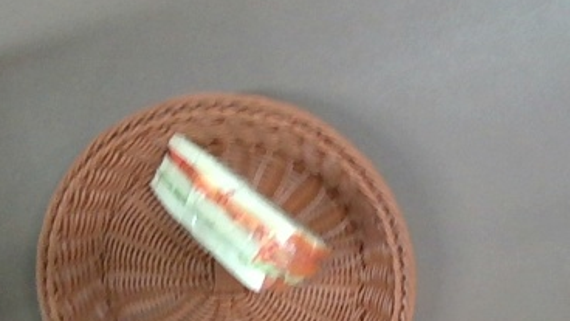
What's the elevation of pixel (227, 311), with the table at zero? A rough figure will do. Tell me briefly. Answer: Its height is 20 mm.
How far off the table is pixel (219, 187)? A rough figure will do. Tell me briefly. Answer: It's 78 mm up.
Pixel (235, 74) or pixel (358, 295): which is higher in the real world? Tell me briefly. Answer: Pixel (358, 295) is higher.
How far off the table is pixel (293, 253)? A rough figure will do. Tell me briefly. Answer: It's 104 mm up.
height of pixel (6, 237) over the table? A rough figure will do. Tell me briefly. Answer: It's 0 mm up.
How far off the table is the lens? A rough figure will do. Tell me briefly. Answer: It's 497 mm up.
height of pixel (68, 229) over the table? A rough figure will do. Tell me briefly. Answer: It's 46 mm up.
